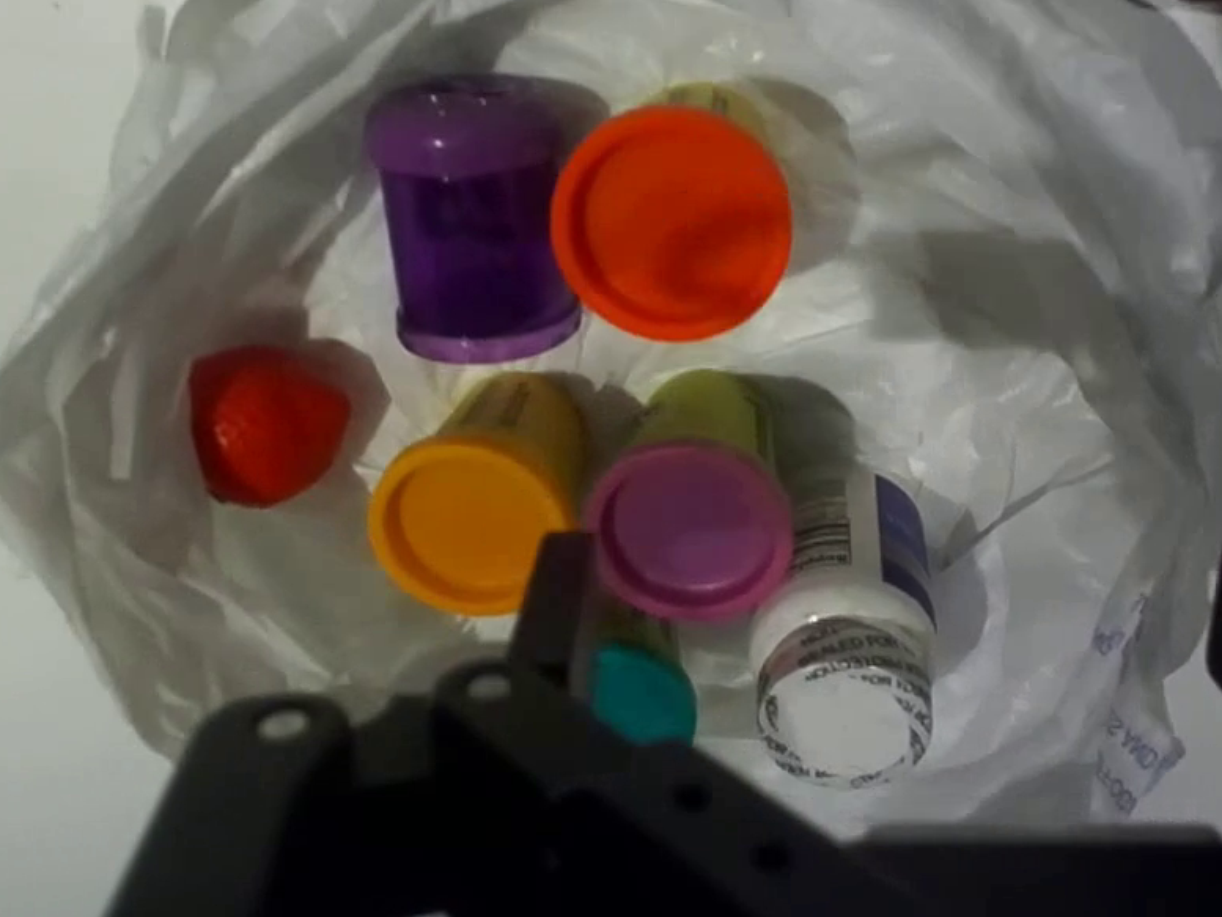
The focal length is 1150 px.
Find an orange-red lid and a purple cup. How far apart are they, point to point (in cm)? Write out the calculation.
Orange-red lid: at (669, 192), depth ≈ 24.0 cm
Purple cup: at (460, 129), depth ≈ 24.9 cm
Gap across the image ≈ 4.8 cm
Depth gap = 24.9 - 24.0 = 0.9 cm
Total distance = √(gap across the image² + depth gap²) = √(4.8² + 0.9²) = 4.9 cm
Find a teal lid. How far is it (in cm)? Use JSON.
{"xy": [642, 692], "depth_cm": 29.9}
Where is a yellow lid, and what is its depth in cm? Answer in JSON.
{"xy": [467, 511], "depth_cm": 28.4}
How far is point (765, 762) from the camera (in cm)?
34.9
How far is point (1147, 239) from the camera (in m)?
0.203
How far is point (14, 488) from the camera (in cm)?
24.2
